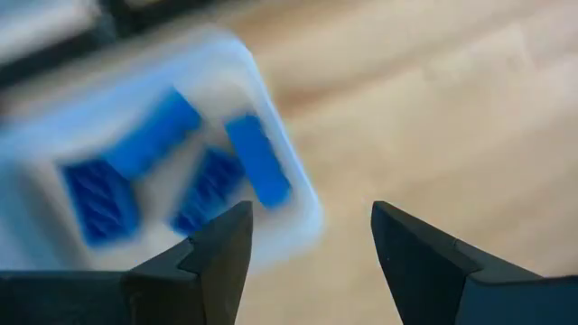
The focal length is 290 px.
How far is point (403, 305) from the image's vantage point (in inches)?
3.35

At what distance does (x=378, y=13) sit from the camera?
0.227 meters

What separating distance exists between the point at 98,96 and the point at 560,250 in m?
0.402

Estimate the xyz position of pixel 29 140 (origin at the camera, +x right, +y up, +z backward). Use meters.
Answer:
(-0.186, 0.018, -0.206)

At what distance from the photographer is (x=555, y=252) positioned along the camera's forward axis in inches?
10.11

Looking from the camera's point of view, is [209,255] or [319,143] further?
[319,143]

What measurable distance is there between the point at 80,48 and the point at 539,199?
383 mm

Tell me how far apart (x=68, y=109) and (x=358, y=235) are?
9.41 inches

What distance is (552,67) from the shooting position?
0.244 metres

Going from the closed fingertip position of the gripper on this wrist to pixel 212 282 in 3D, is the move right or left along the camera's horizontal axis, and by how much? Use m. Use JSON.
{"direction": "left", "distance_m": 0.027}

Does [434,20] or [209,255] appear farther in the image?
[434,20]

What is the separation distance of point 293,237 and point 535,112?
0.230 m

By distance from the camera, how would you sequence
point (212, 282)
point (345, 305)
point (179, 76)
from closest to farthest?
point (212, 282) → point (179, 76) → point (345, 305)

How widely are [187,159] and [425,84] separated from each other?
0.197 m

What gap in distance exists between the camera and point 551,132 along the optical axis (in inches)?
9.78

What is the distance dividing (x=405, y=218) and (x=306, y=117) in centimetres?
14.9

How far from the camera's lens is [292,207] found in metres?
0.232

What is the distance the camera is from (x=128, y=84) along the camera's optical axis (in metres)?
0.212

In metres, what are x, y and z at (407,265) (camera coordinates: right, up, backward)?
(0.033, -0.028, -0.082)

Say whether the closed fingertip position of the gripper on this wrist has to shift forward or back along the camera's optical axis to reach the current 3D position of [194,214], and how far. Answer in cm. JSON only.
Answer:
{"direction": "forward", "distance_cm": 9.2}

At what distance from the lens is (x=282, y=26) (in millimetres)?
221

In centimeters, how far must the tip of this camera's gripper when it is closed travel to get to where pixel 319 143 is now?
12.6

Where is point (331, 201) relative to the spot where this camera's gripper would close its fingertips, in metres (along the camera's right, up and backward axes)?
(0.023, -0.010, -0.125)

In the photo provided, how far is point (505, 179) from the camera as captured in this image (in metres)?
0.248

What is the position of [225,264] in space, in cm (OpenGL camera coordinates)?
(-1.6, -2.4, -7.1)

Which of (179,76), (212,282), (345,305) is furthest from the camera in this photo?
(345,305)

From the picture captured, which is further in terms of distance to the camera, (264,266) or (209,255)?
(264,266)
